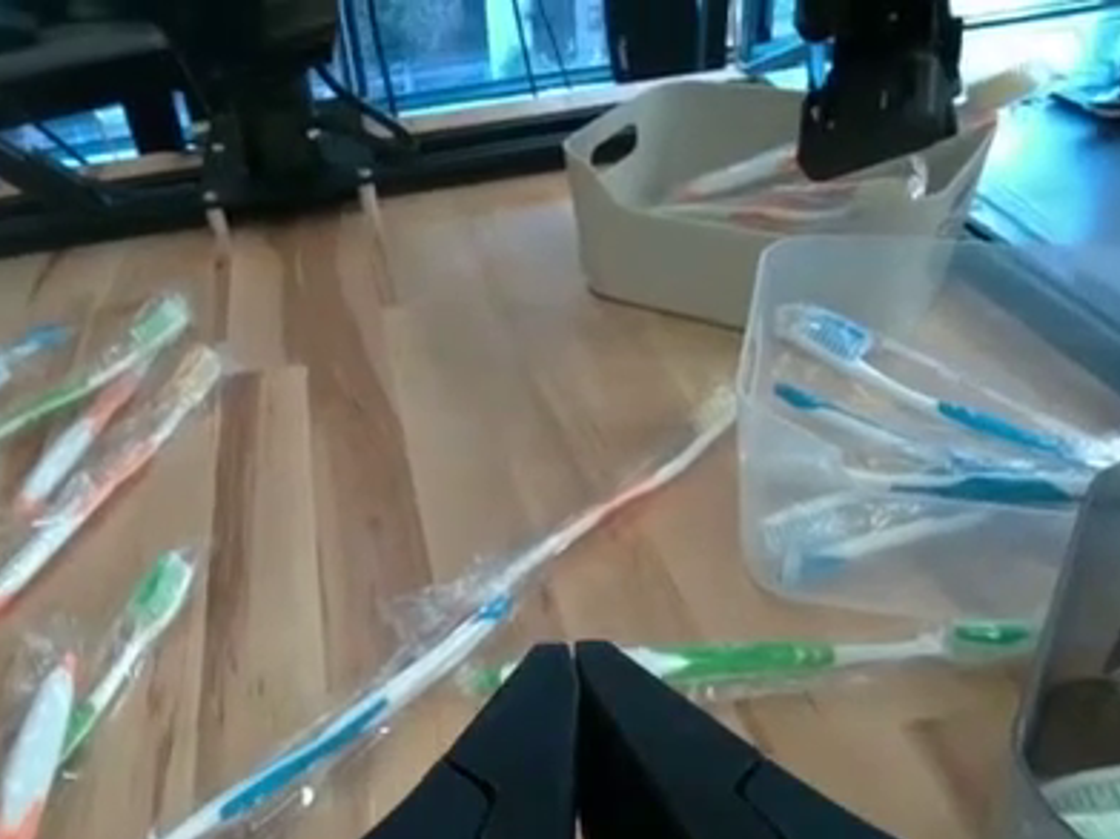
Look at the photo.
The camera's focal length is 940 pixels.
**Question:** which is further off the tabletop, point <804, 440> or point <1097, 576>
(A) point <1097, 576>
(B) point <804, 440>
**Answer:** A

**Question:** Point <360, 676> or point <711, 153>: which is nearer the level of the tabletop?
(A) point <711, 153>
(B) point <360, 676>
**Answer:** B

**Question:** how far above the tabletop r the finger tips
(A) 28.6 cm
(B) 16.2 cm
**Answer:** B

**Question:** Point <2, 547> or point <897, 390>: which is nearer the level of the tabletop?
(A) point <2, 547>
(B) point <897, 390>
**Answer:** A

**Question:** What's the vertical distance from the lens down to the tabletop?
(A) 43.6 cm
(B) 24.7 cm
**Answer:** B

